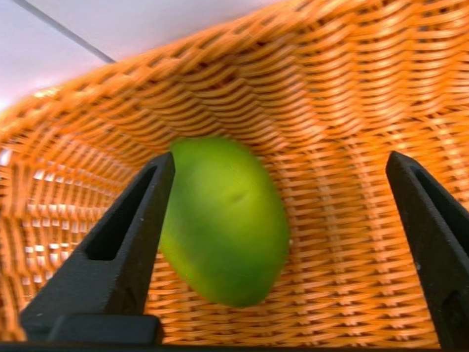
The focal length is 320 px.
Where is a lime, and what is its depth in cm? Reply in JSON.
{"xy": [224, 218], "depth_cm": 14.7}
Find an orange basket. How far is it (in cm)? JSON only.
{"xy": [377, 120], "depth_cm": 17.5}
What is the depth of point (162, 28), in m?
0.127
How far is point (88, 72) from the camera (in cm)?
14.5
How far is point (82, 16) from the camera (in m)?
0.114
